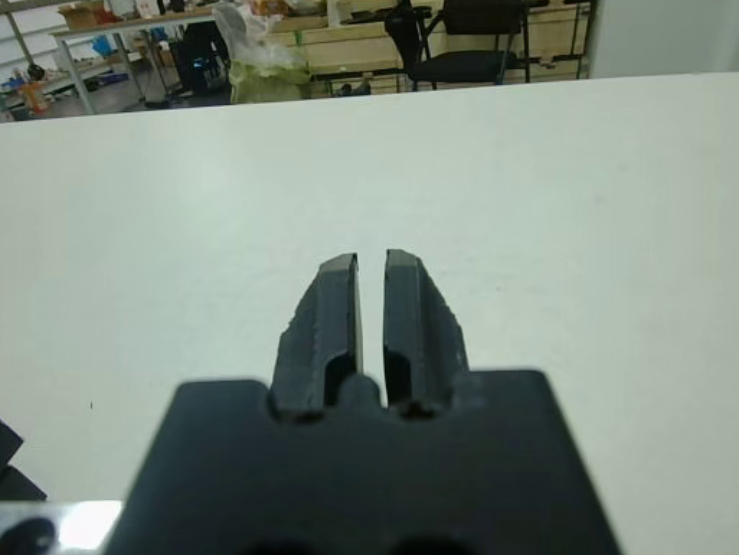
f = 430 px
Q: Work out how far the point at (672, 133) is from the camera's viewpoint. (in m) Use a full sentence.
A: From the lens, the point at (672, 133) is about 0.343m away.
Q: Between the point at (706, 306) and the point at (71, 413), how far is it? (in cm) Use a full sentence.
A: The distance of the point at (71, 413) from the point at (706, 306) is about 28.3cm.
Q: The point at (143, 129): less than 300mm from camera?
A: no
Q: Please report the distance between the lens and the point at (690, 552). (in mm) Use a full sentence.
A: Along the camera's viewing axis, the point at (690, 552) is 117mm out.
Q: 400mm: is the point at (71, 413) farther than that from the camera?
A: no
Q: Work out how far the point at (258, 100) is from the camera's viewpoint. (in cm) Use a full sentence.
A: Along the camera's viewing axis, the point at (258, 100) is 236.4cm out.
